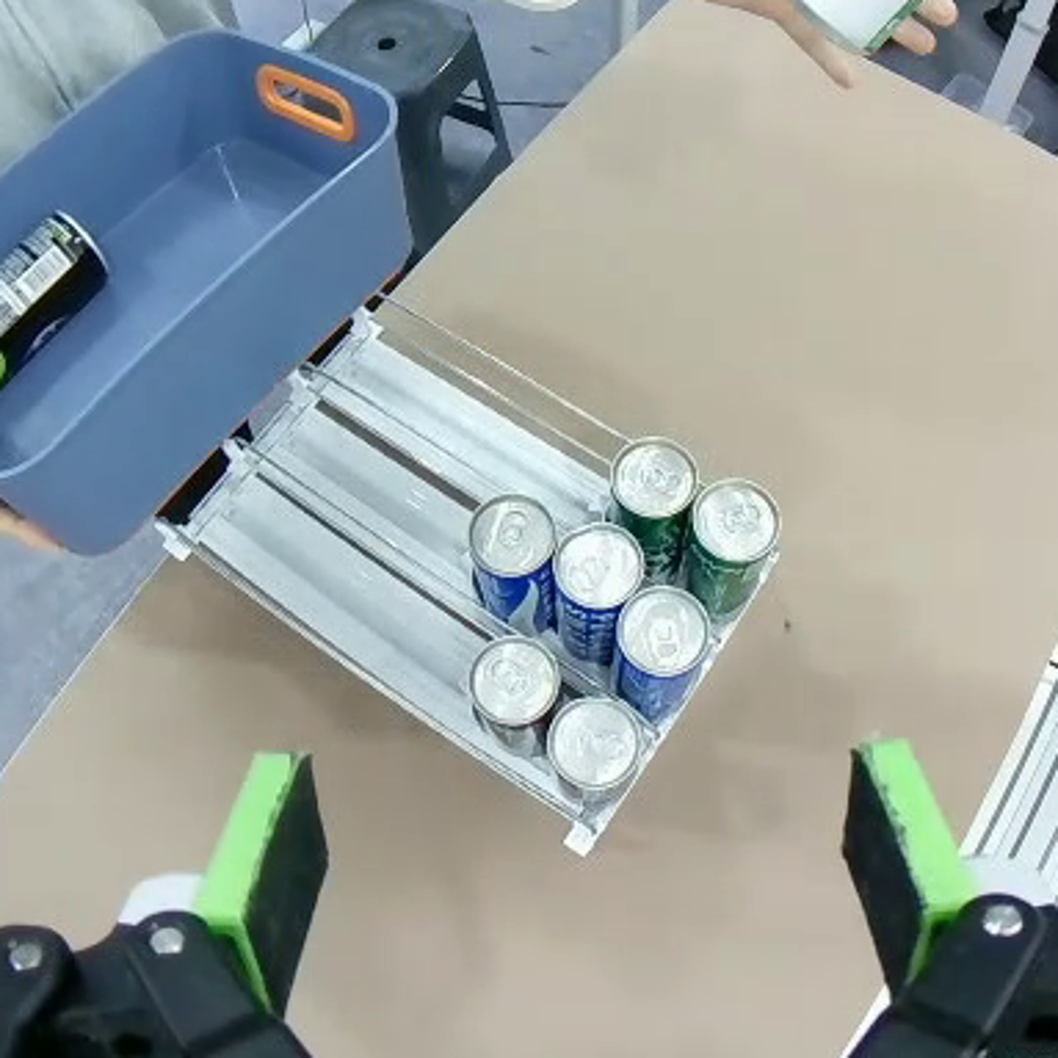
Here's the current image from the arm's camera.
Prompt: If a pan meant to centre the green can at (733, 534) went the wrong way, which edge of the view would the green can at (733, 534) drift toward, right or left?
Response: right

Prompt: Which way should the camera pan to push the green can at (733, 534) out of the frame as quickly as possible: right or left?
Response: left

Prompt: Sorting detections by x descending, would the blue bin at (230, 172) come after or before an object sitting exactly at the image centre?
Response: after

